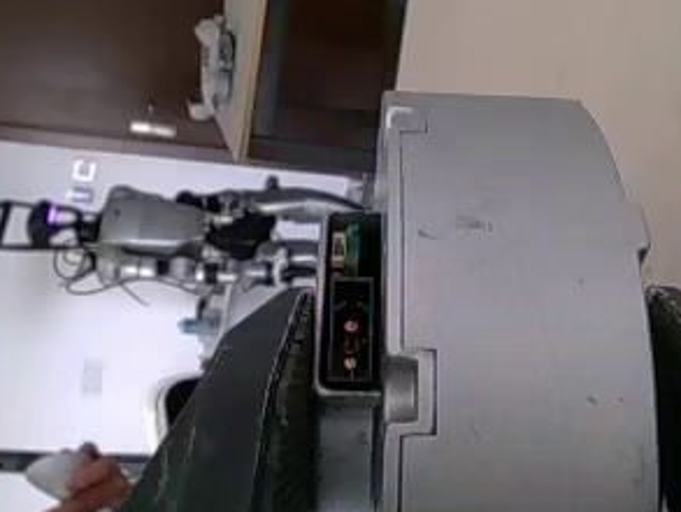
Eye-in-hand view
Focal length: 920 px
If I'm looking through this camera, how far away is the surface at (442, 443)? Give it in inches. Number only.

3.1

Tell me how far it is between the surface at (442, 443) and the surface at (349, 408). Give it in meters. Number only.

0.014

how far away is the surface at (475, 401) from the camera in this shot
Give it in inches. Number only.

3.2

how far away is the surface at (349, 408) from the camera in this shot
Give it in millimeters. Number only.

92

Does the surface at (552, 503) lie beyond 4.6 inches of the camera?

no

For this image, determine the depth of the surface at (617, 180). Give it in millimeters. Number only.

94

